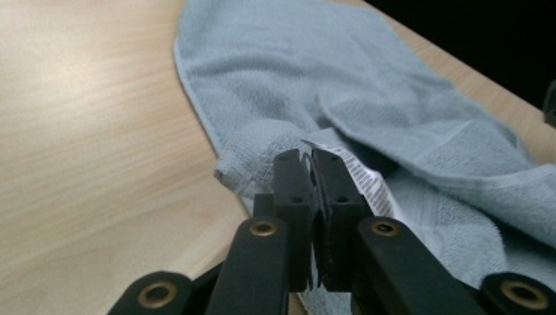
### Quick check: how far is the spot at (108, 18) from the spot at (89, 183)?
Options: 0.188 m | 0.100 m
0.188 m

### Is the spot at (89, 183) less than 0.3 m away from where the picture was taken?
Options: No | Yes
Yes

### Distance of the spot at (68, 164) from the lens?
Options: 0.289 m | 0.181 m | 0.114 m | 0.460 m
0.181 m

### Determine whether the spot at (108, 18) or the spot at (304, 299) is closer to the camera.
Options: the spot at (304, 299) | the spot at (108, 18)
the spot at (304, 299)

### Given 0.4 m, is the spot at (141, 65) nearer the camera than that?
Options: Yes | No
Yes

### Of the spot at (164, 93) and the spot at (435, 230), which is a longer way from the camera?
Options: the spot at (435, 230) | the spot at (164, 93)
the spot at (164, 93)

